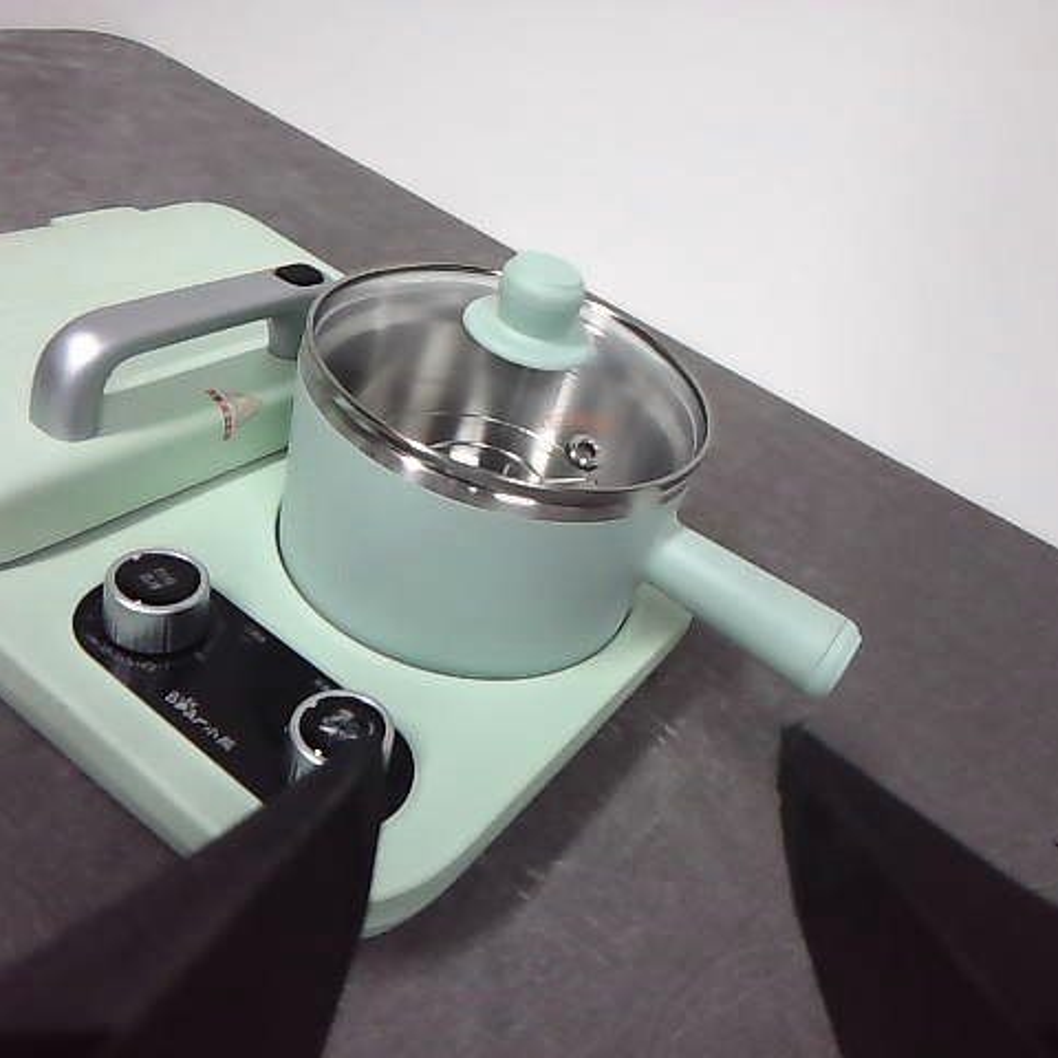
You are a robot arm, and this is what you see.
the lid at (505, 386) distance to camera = 39.3 cm
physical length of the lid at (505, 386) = 15.5 cm
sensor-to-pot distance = 42.2 cm
